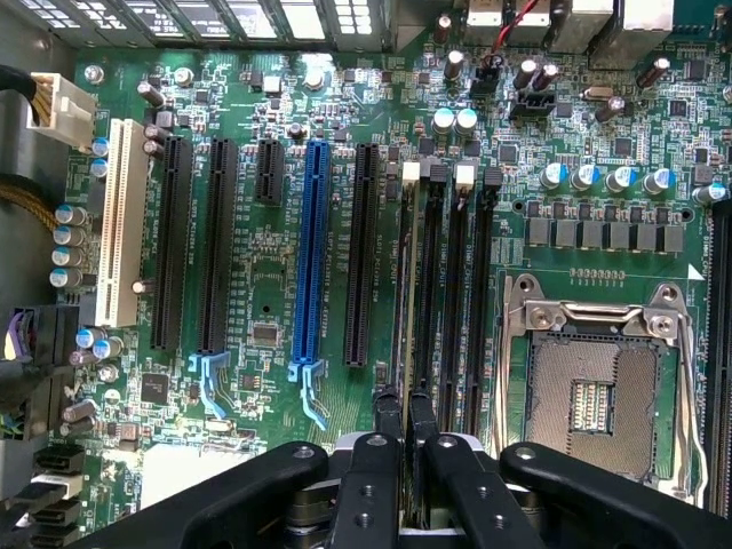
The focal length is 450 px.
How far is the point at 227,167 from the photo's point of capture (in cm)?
18.7

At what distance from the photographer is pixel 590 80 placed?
183 mm

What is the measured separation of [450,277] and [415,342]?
0.03 meters

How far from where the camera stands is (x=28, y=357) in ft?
0.50

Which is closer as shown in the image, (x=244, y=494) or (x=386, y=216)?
(x=244, y=494)

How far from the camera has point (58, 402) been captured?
0.19 m

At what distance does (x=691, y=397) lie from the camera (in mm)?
175

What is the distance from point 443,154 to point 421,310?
65mm

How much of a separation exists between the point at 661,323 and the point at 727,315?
0.085ft

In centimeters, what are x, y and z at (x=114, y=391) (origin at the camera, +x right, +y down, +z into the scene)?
(-10.9, 4.9, 19.5)

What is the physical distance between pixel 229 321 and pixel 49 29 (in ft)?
0.47

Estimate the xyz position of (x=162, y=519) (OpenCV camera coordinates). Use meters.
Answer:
(-0.035, 0.041, 0.076)

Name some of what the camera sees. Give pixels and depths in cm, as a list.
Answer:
- open CPU socket (590, 396): 17.8 cm
- white latch (412, 173): 16.9 cm
- ram (407, 286): 18.5 cm

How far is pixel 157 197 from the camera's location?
0.643ft

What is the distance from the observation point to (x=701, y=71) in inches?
7.09

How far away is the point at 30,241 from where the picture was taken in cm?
18.8

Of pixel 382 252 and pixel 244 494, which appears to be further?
pixel 382 252
